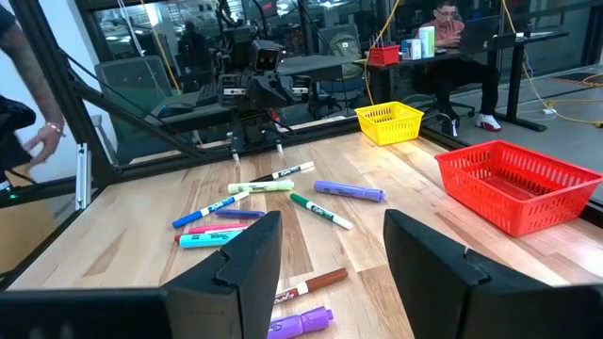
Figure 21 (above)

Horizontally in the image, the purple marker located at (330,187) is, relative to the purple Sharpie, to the right.
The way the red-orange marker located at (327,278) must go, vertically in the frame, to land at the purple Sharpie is up.
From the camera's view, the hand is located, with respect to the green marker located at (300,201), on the right.
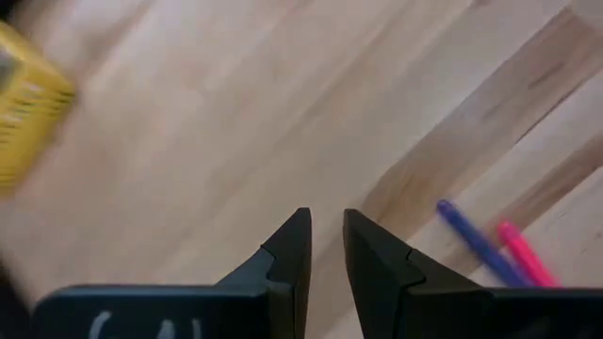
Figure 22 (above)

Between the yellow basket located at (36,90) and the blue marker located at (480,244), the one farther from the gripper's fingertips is the yellow basket.
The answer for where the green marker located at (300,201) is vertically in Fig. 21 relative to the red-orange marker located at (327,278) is up.
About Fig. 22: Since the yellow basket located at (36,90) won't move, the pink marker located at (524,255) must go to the left in the image to meet it.
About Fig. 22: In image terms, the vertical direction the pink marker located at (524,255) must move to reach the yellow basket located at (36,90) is up.
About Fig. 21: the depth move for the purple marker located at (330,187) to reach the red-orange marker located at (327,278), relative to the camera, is closer
